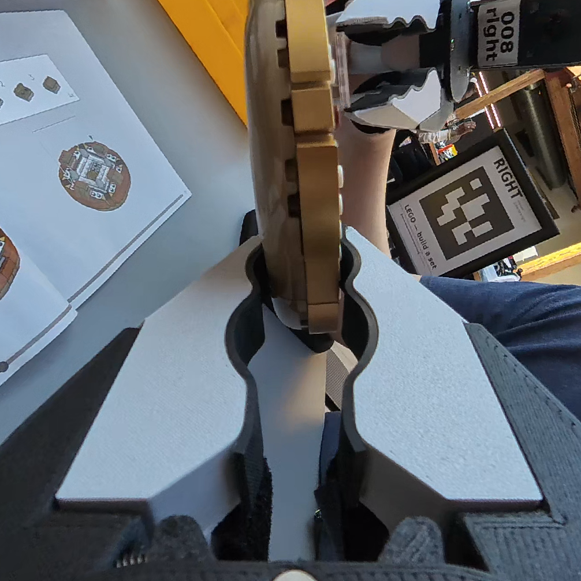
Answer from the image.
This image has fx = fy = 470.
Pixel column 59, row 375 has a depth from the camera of 0.263 meters.
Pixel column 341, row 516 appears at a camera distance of 0.403 meters.
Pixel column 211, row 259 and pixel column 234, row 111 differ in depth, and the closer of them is pixel column 211, row 259.
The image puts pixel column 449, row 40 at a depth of 0.275 meters.
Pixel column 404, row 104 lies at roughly 0.238 meters from the camera.
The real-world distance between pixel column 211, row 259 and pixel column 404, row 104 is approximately 0.245 meters.
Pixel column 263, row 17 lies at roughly 0.095 meters from the camera.
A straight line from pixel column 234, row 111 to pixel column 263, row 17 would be 0.544 meters long.
